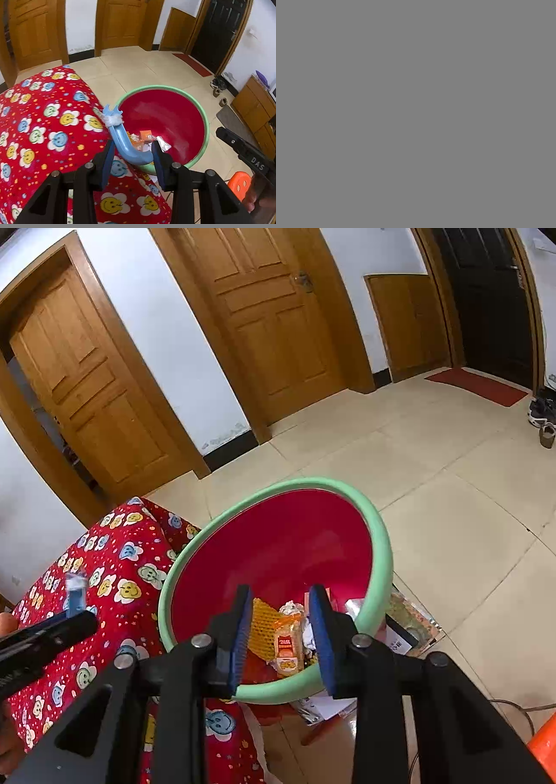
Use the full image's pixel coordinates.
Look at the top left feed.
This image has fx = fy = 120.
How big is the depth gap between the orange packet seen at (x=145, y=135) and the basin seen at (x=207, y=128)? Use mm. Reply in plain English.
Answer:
194 millimeters more distance.
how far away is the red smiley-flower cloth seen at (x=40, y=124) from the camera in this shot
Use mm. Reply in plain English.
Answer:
164 millimeters, roughly.
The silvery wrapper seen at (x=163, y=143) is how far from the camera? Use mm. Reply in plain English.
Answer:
It's 448 millimeters away.
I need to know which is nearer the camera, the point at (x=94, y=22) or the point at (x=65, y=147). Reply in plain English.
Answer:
The point at (x=65, y=147).
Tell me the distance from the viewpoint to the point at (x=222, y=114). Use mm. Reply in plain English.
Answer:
Estimated at 1150 millimeters.
